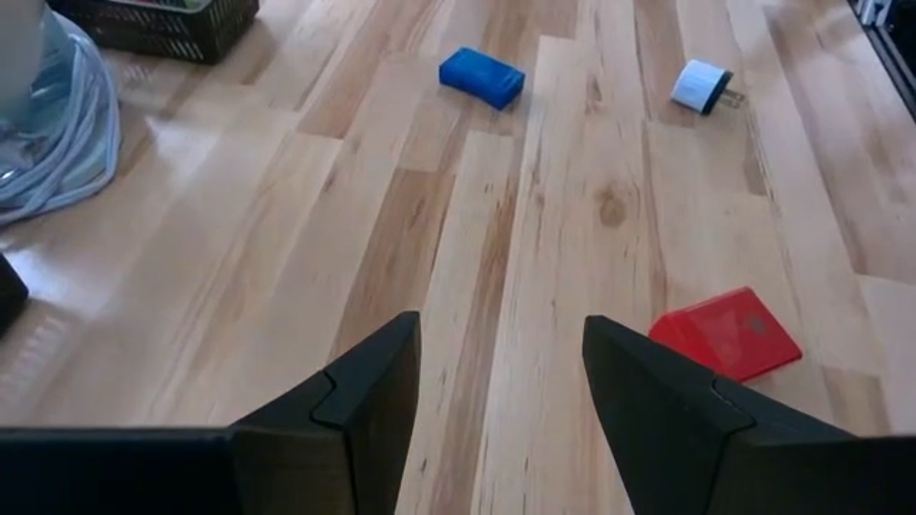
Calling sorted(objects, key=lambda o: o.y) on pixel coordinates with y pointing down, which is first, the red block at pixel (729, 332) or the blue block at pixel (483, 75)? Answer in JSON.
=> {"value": "the blue block"}
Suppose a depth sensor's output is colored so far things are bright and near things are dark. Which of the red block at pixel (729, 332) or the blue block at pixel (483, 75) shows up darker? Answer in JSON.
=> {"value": "the red block"}
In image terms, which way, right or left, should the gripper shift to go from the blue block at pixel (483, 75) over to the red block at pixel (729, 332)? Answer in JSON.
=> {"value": "right"}
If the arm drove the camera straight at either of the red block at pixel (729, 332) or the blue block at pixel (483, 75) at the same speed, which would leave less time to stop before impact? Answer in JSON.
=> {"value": "the red block"}
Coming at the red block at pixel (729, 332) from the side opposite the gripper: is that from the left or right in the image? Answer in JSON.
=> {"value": "right"}
